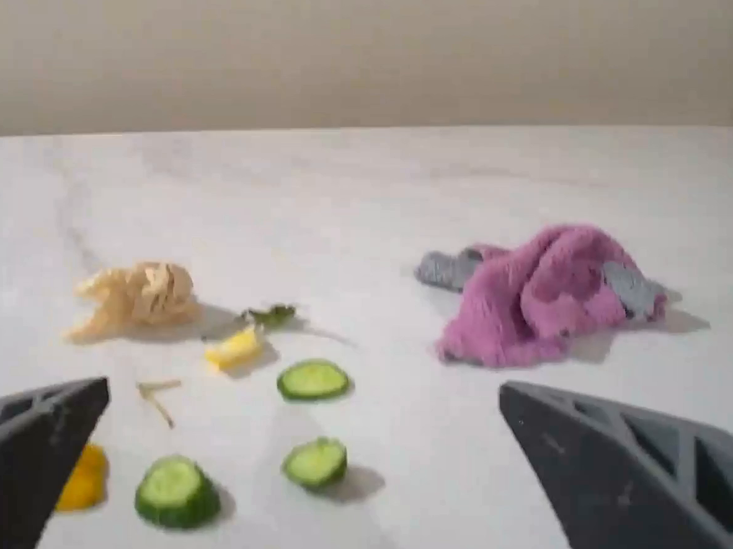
Hey, how wide's the cucumber slice at pixel (174, 498)? Roughly is fine.

About 24mm, judging by the image.

how far is it the cucumber slice at pixel (174, 498) to the purple fuzzy cloth at pixel (533, 297)
Roughly is fine.

roughly 194mm

ok so the purple fuzzy cloth at pixel (533, 297) and the cucumber slice at pixel (174, 498), which one is further away from the camera in this shot

The purple fuzzy cloth lies farther out.

